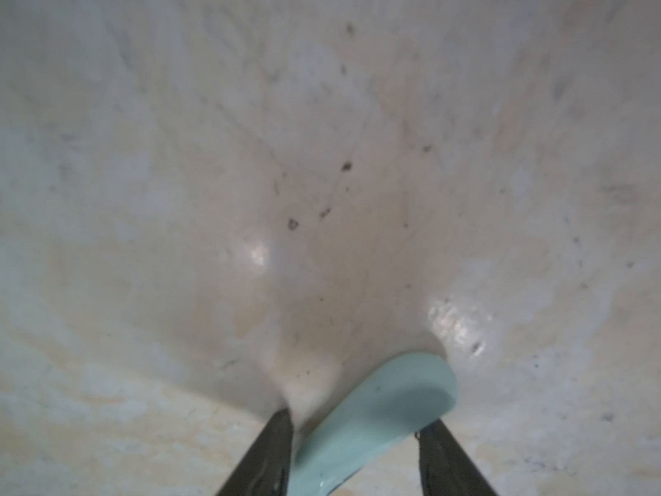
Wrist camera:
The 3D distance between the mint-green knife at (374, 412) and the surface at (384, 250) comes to 47 mm.
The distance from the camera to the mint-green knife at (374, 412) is 80 mm.
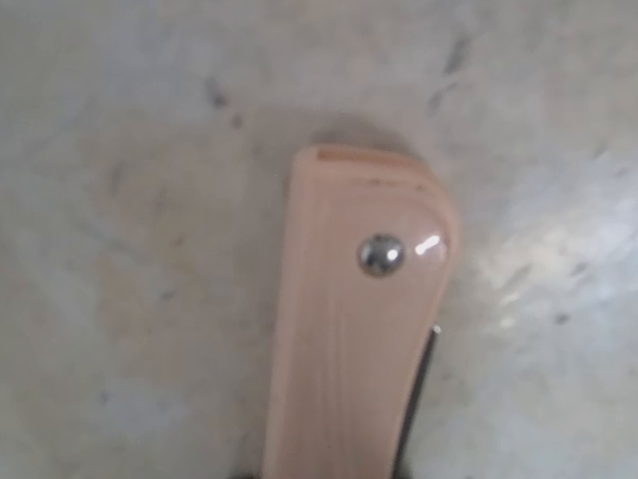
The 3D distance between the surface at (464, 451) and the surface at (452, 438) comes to 4 mm.
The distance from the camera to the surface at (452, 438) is 90 mm.
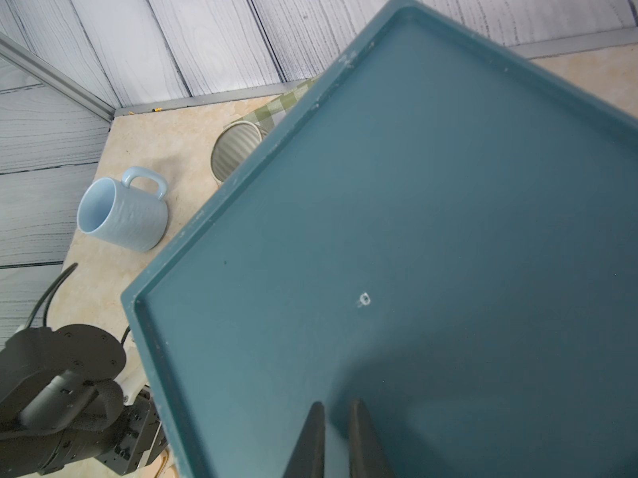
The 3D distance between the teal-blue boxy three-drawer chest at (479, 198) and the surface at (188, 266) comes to 135 mm.
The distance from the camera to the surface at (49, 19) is 526 mm.
